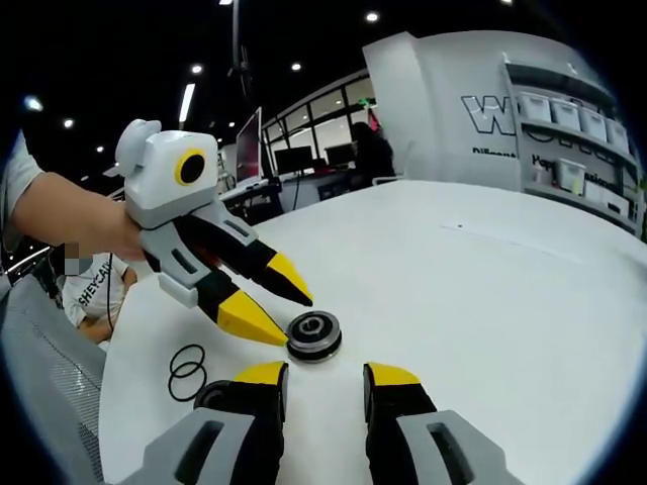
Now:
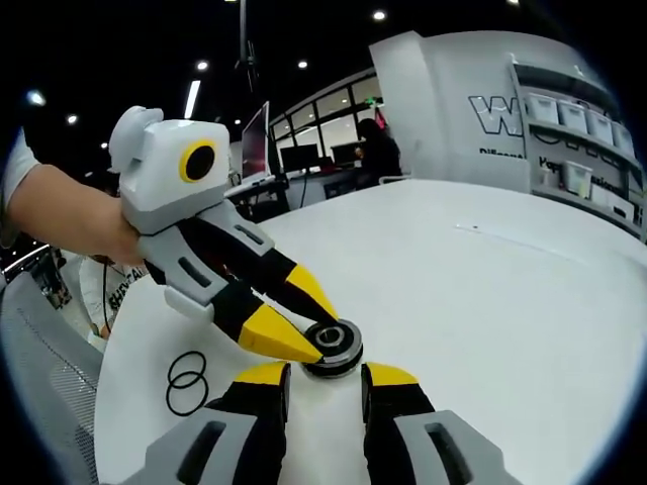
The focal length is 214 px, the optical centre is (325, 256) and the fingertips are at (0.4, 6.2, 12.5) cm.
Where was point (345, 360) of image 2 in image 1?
[324, 345]
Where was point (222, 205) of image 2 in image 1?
[213, 204]
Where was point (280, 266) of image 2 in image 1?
[263, 254]
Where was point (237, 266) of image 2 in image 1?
[225, 255]
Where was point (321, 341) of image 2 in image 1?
[304, 329]
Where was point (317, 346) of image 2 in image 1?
[299, 333]
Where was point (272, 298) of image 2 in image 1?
[257, 283]
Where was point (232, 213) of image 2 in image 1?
[221, 210]
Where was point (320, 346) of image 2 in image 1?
[302, 333]
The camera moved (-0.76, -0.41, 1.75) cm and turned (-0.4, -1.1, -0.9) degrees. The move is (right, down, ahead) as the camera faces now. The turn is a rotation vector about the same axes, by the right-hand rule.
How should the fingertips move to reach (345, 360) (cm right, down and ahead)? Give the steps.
In image 1: (324, 345)
Lens distortion: too large to triangulate
Estimated depth ≈ 12.2 cm
Right of the camera ≈ 1.2 cm
Down from the camera ≈ 6.4 cm
Offset = (right, down, depth) - fingertips = (1.2, 6.4, 12.2) - (0.4, 6.2, 12.5) = (0.8, 0.2, -0.3) cm
Between the fingers? yes
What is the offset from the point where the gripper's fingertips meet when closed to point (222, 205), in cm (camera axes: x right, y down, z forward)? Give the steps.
In image 1: (213, 204)
Lens distortion: too large to triangulate
Estimated depth ≈ 15.7 cm
Right of the camera ≈ -8.4 cm
Down from the camera ≈ -4.2 cm
Offset = (right, down, depth) - fingertips = (-8.4, -4.2, 15.7) - (0.4, 6.2, 12.5) = (-8.8, -10.4, 3.2) cm
Between the fingers? no
